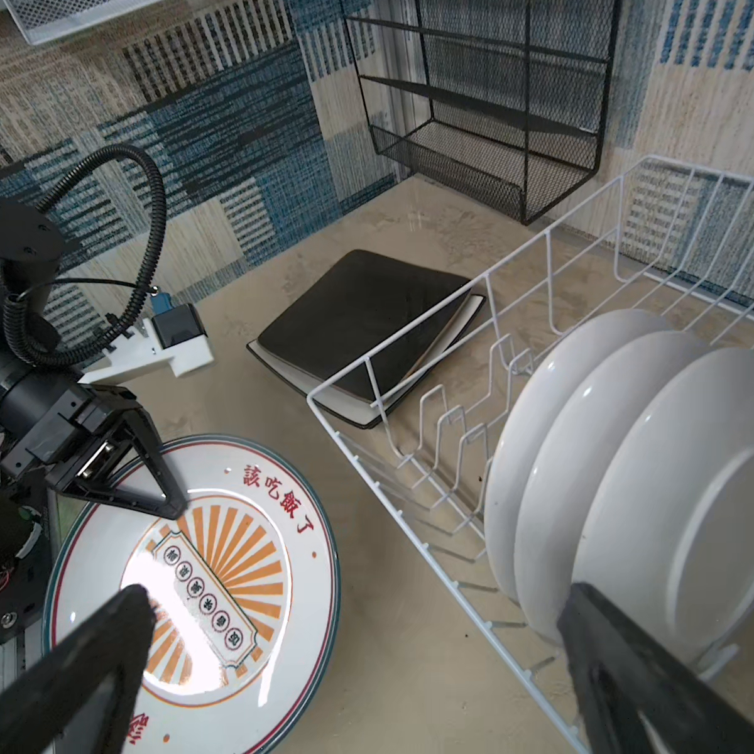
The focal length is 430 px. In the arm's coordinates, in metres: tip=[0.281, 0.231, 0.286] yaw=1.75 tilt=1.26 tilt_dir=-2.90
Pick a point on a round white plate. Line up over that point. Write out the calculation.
Round white plate: pixel (236, 569)
Spot straight below the gripper: (438, 751)
Gap right in the picture ~ -0.123 m
Gap up in the picture ~ 0.089 m
Picture right, in the arm's axes = (cos(yaw), sin(yaw)) = (cos(1.75), sin(1.75)) = (-0.178, 0.984)
Picture up, in the arm's axes = (-sin(yaw), cos(yaw)) = (-0.984, -0.178)
Move = gap right * picture right + gap up * picture up = -0.123 * (-0.178, 0.984) + 0.089 * (-0.984, -0.178) = (-0.066, -0.137) m
Goal = tip + move = (0.281, 0.231) + (-0.066, -0.137) = (0.215, 0.094) m
Length of the move = sqrt((-0.066)**2 + (-0.137)**2) = 0.152 m
Already lined up (within 0.02 m)? 0.152 >= 0.02, so no
